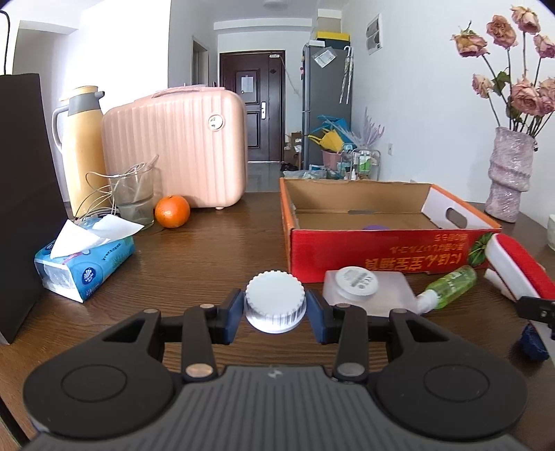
Depth to the spot at column 296, row 87, please. Measure in centimetres. Answer in a sentence. The spot at column 296, row 87 sits about 411 centimeters away.
is the spot at column 123, row 255 further away than 21 centimeters from cam
True or false? True
the depth at the spot at column 349, row 108? Measure in centimetres. Answer in a sentence. I'd estimate 273 centimeters.
